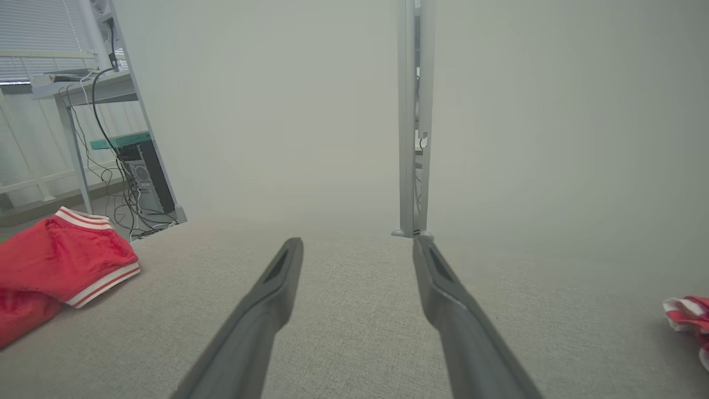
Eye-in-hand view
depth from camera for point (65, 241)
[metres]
0.352 metres
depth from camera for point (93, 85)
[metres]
1.030 metres
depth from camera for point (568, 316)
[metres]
0.270 metres
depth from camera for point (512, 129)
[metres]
0.578 metres
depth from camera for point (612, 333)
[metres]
0.246 metres
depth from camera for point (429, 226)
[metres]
0.750 metres
